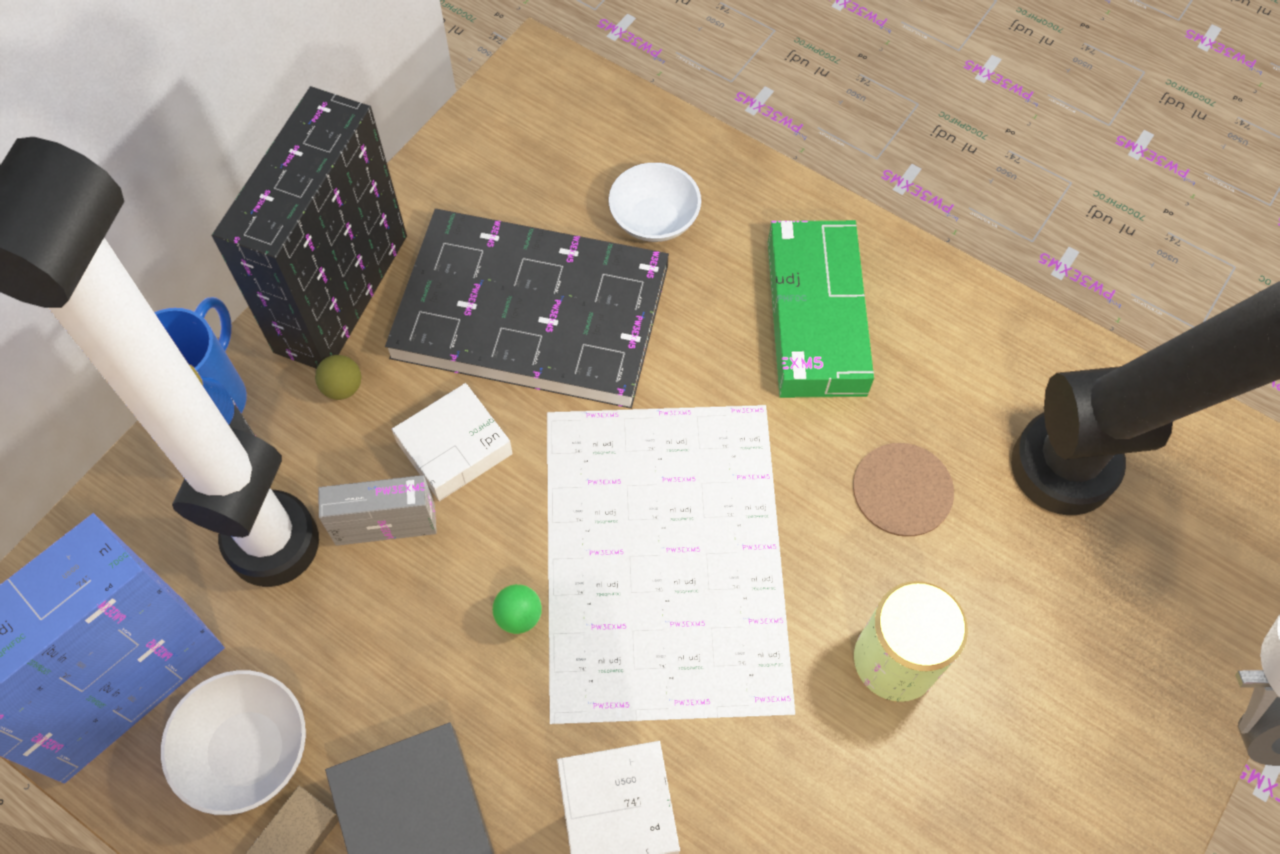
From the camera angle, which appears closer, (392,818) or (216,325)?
(392,818)

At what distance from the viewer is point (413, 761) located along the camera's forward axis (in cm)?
100.5

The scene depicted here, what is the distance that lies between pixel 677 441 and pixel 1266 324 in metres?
0.55

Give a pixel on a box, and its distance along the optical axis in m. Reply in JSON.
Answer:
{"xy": [819, 309], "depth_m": 1.192}

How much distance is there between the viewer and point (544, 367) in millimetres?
1178

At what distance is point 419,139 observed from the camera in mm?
1326

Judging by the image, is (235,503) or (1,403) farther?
(1,403)

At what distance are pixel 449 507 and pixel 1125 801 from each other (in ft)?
2.09

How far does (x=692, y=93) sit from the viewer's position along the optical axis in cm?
251.5

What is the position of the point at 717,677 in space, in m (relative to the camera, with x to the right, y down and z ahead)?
(0.067, 0.217, 1.074)

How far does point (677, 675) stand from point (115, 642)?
0.45m

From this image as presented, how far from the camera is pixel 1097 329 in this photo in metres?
1.23

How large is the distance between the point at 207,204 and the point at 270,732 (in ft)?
1.97

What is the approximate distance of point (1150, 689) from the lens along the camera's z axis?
1.07 meters

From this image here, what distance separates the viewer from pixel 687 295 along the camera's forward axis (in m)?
1.24

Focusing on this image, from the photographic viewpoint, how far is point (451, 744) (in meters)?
1.01

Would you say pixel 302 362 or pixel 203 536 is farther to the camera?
pixel 302 362

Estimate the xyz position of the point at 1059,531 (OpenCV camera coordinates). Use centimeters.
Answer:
(38.5, 9.6, 113.6)

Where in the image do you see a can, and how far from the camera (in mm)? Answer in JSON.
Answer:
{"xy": [910, 641], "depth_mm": 976}
